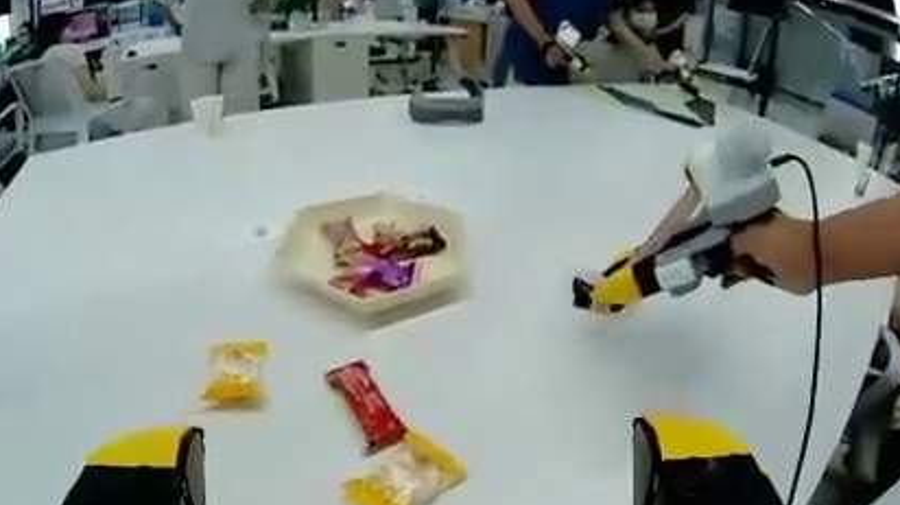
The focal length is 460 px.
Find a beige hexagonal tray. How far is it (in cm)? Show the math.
Position in the image: (306, 254)
Edges: (278, 256), (464, 256)
Size in pixels = 464 - 278 = 186 px
Physical size: about 20.0 cm
Depth = focal length * physical size / size in pixels = 460 * 20.0 / 186 = 49.5 cm
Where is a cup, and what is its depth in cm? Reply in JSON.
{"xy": [206, 110], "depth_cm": 86.2}
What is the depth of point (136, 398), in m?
0.313
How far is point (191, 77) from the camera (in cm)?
212.9
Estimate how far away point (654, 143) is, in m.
0.968
